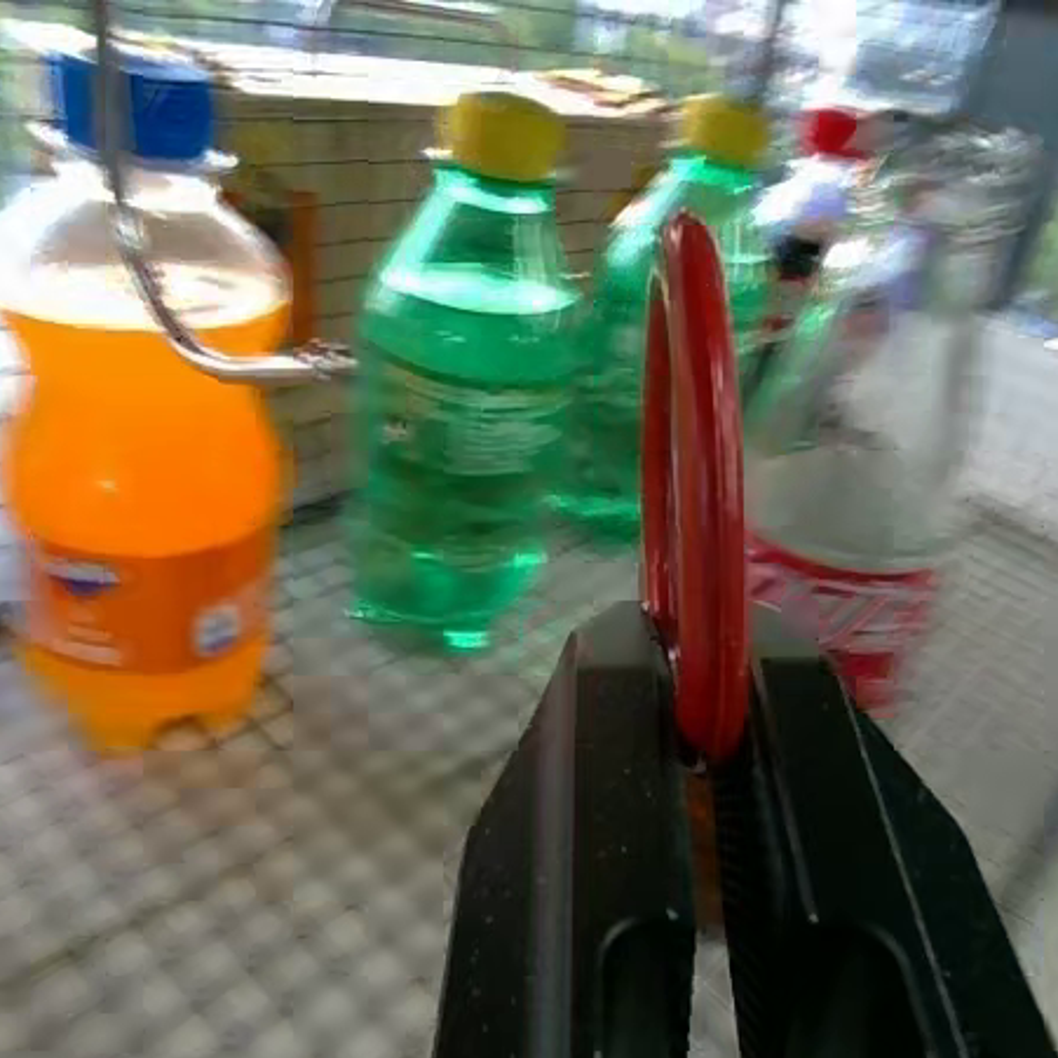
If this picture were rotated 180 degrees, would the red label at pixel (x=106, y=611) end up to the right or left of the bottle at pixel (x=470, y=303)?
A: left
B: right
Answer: B
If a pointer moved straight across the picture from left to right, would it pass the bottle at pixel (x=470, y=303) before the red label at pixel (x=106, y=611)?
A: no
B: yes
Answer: A
